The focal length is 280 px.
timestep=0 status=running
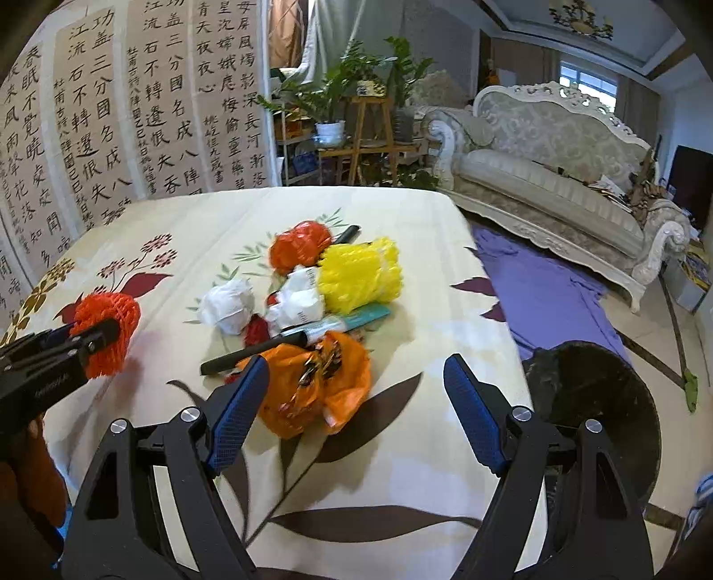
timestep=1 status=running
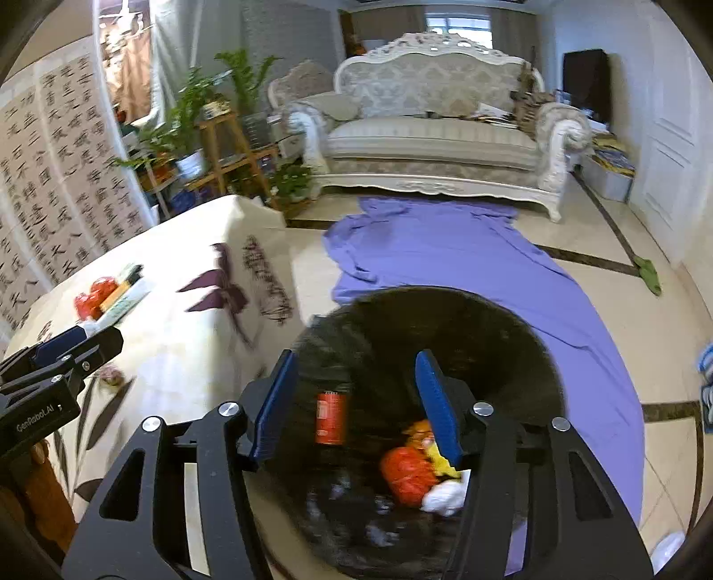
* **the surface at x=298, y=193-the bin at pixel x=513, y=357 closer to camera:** the bin at pixel x=513, y=357
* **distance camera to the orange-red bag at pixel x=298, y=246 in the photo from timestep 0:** 25 centimeters
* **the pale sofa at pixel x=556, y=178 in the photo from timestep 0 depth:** 118 centimeters
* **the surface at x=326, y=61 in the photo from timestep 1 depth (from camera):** 324 centimeters
